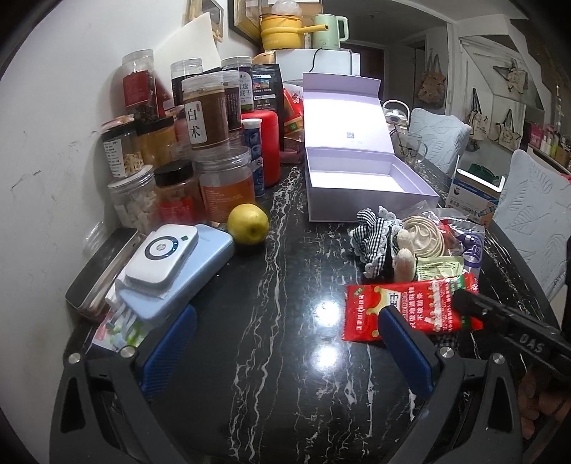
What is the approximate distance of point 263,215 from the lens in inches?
10.98

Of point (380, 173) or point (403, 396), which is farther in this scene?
point (380, 173)

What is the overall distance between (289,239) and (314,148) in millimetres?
275

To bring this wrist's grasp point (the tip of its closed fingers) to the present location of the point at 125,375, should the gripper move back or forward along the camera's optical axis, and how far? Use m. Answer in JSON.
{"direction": "back", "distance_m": 0.081}

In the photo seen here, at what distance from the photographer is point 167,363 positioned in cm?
7.3

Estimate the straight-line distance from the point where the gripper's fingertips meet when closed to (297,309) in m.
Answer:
0.093

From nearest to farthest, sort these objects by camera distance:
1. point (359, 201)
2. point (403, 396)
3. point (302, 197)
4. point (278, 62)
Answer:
1. point (403, 396)
2. point (359, 201)
3. point (302, 197)
4. point (278, 62)

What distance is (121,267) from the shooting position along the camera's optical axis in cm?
22.7

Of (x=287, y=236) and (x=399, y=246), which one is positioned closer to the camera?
(x=399, y=246)

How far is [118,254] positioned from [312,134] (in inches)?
18.40

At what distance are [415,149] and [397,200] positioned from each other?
0.325m

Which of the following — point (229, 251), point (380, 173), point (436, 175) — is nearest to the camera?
point (229, 251)

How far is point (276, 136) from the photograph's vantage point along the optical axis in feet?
1.300

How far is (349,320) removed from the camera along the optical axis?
0.200 metres

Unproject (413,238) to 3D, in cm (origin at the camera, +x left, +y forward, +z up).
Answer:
(-17.2, 25.7, 0.3)

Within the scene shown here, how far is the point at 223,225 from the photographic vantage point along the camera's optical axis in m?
0.311

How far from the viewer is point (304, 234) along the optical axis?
0.315 metres

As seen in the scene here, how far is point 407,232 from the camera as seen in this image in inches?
8.27

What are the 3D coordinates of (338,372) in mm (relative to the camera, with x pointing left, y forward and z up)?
(-47, 161, -113)

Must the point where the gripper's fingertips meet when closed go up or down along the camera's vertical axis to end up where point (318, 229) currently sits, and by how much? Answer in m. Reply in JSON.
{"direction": "up", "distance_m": 0.052}

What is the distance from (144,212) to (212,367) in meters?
0.249

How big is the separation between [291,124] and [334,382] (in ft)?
1.748

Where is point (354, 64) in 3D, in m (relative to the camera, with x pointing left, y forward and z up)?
(-0.371, 0.838, 0.936)

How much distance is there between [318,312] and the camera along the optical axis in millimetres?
212

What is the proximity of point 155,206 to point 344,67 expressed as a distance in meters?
1.151

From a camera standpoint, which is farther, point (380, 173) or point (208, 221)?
point (380, 173)

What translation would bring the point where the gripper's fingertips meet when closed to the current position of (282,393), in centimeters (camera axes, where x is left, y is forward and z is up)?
(0.1, 1.7, -8.9)
